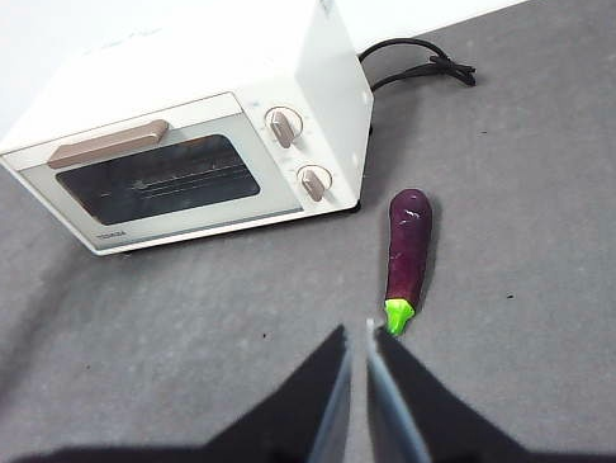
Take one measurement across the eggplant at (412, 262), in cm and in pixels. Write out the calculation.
Real span ≈ 3.8 cm
Opposite edges: (388, 261), (427, 263)
Span in pixels = sqrt((427 - 388)^2 + (263 - 261)^2) = 39 px
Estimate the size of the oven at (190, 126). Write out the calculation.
Real span ≈ 41.7 cm
Opposite edges: (8, 170), (368, 84)
Span in pixels = sqrt((368 - 8)^2 + (170 - 84)^2) = 370 px
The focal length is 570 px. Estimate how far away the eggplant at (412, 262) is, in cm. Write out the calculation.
Depth = focal length * real span / span in pixels = 570 * 3.8 / 39 = 55.5 cm
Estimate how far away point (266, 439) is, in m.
0.080
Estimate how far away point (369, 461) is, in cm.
45.3
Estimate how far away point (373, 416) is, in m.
0.113
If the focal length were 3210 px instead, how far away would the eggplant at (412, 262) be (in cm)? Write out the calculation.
Depth = focal length * real span / span in pixels = 3210 * 3.8 / 39 = 312.8 cm
